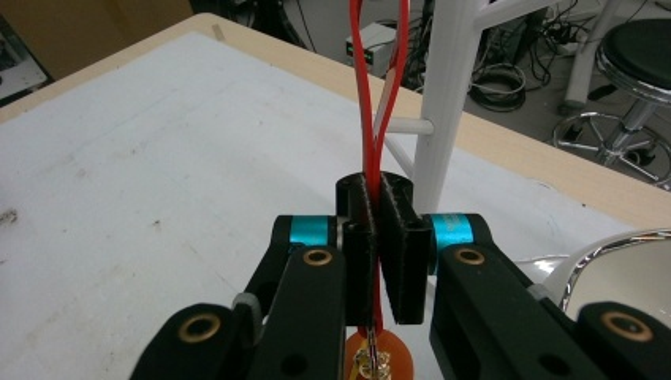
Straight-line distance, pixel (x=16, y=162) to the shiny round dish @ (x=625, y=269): 55.8 centimeters.
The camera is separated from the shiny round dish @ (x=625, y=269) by 17.6 centimeters.
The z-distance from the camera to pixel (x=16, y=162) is 38.8 centimeters.
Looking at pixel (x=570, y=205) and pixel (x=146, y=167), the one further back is pixel (x=146, y=167).
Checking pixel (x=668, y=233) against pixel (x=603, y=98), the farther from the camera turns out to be pixel (x=603, y=98).
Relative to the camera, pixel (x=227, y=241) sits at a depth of 29.7 centimeters.
